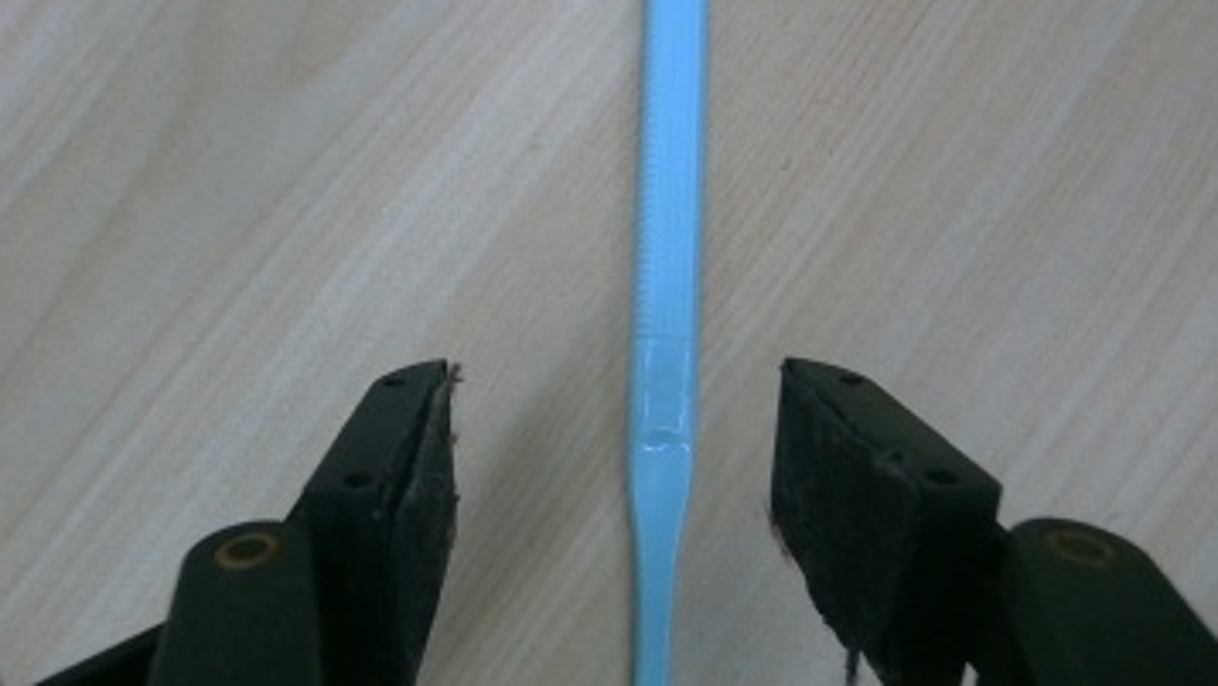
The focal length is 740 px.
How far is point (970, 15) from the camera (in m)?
0.156
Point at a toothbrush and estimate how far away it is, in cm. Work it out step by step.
Location: (663, 380)
Opposite edges: (633, 360), (698, 363)
Size in the image = √((698 − 633)² + (363 − 360)²) = 65 px
Actual size ≈ 1.3 cm
Distance = focal length × actual size ÷ size in the image = 740 × 1.3 ÷ 65 = 14.8 cm
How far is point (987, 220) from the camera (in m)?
0.151
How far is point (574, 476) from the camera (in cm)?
14.2
